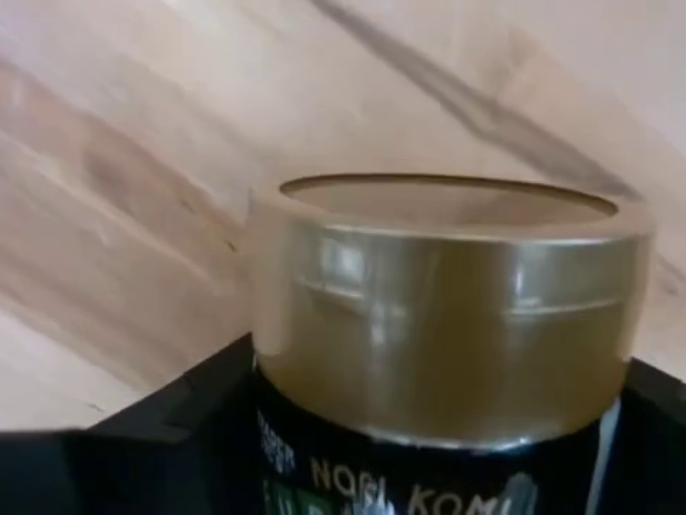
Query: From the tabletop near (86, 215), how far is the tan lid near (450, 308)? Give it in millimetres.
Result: 92
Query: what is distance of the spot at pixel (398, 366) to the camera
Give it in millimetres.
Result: 64
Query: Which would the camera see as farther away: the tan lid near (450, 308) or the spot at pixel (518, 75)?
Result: spot at pixel (518, 75)
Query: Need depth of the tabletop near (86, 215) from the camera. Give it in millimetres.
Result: 113
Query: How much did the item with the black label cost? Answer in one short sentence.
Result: I can't tell its price from the photo.
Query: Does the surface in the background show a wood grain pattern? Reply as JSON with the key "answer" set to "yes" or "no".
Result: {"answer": "yes"}
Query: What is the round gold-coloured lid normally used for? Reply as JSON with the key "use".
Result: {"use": "closing a container to keep its contents inside"}
